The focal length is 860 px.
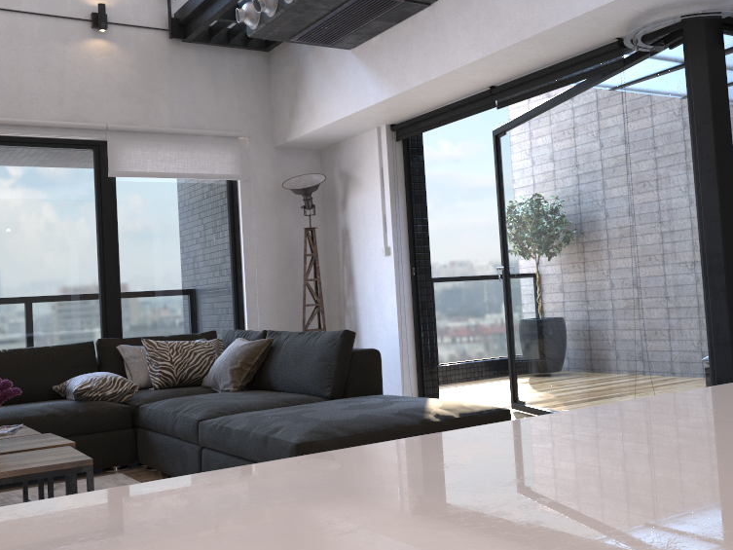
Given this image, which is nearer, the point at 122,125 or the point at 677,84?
the point at 677,84

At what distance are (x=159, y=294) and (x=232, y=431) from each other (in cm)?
281

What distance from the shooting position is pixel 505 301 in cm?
627

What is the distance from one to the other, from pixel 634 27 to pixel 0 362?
395 cm

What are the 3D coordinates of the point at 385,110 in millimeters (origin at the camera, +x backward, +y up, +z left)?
(-5554, 1064, -126)

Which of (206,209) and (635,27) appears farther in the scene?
(206,209)

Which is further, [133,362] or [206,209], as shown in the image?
[206,209]

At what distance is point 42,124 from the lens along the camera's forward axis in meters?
5.76

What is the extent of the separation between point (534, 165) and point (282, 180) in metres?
2.02

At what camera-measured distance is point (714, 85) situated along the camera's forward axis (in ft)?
12.6

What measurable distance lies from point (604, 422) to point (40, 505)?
428mm

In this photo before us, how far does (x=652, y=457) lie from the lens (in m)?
0.55

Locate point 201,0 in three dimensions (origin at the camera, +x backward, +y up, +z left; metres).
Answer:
(-5.81, 1.84, 1.10)

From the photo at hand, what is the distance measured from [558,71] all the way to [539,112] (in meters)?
0.96

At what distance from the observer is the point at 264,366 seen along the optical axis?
16.4 ft

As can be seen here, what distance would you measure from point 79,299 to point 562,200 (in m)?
3.28

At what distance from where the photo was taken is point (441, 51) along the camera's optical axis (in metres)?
4.73

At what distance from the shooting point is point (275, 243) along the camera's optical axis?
21.7ft

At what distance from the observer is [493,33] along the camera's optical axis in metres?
4.34

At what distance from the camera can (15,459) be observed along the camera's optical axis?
306cm

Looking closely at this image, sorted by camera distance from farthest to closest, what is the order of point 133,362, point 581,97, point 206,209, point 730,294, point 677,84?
point 206,209 → point 133,362 → point 581,97 → point 677,84 → point 730,294

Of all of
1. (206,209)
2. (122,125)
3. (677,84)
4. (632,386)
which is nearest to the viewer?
(677,84)

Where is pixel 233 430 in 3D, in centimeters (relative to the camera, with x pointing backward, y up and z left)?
(-361, -64, 55)
